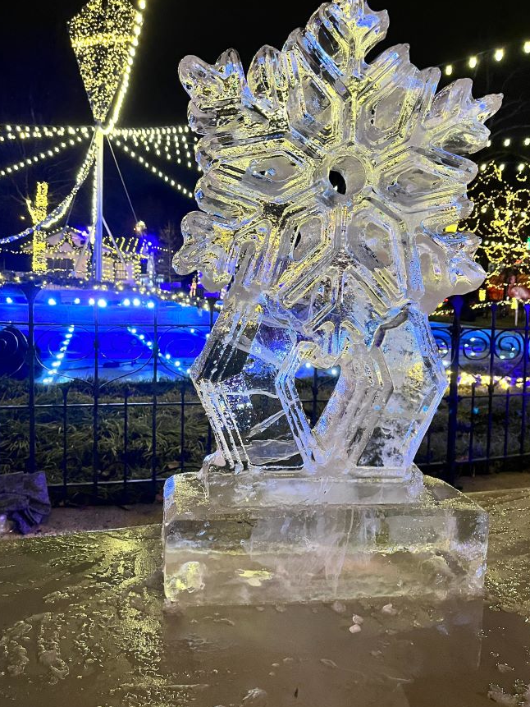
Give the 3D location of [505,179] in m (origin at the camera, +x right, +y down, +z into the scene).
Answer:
(6.61, -4.78, 14.39)

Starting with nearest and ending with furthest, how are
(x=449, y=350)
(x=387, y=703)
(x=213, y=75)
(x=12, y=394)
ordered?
(x=387, y=703) → (x=213, y=75) → (x=449, y=350) → (x=12, y=394)

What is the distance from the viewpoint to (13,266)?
57.7 ft

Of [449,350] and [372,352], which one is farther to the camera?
[449,350]

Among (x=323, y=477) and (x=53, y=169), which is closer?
(x=323, y=477)

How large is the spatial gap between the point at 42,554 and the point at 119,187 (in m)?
18.2

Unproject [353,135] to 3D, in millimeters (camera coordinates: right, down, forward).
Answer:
(307, -757, 1816)

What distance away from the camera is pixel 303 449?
6.20ft

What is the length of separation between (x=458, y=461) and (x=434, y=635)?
12.4 feet

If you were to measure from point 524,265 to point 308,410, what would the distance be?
41.2 feet

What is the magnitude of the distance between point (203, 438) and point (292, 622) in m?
3.95

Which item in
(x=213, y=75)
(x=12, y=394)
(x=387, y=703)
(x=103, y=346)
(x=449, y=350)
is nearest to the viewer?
(x=387, y=703)

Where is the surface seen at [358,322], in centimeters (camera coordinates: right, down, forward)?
(34, -11, 191)

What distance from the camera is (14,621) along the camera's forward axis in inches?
63.4

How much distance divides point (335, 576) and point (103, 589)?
0.81 m

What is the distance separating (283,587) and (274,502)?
284mm

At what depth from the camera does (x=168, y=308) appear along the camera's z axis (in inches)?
393

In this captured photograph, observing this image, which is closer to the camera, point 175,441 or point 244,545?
point 244,545

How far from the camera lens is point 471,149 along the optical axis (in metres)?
1.90

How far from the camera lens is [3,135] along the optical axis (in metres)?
9.90

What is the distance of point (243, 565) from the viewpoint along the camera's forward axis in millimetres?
1754

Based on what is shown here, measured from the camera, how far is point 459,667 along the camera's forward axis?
148 cm

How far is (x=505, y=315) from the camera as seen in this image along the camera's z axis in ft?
66.8
